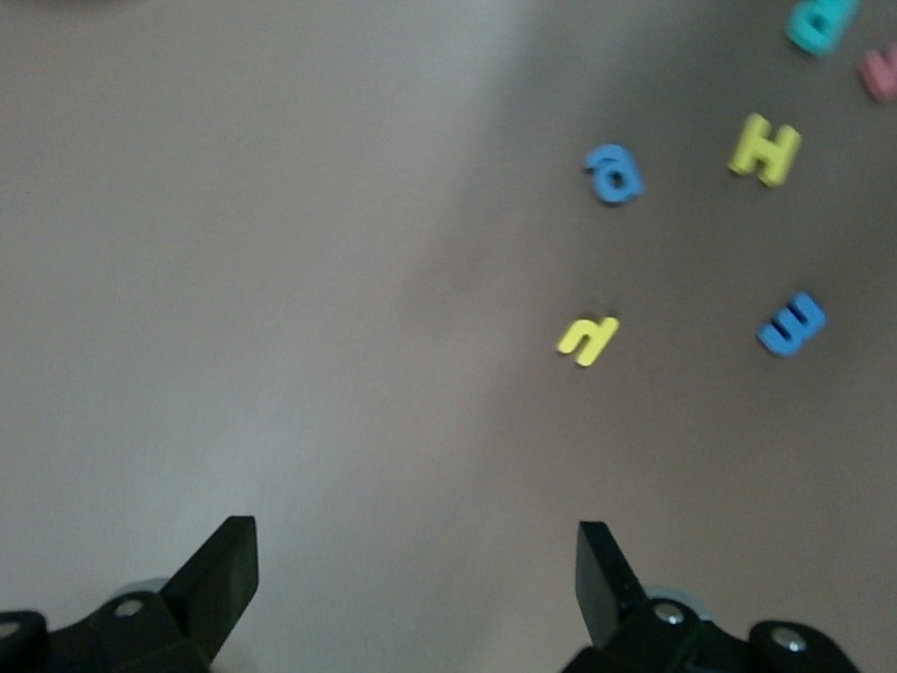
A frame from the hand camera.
Q1. What's the image-vertical offset of the small blue foam letter at pixel [614, 175] from the gripper's line in the wrist camera in inches? No need to be exact. Reply in plain English.
A1. 6 inches up in the tool frame.

Q2. Is the small blue foam letter at pixel [614, 175] located at the right of the gripper, in this picture? Return a boolean.
A2. True

Q3. remaining gripper advance to the small blue foam letter at pixel [614, 175] in inches? No need to be exact. Reply in plain English.
A3. About 7 inches along the axis.

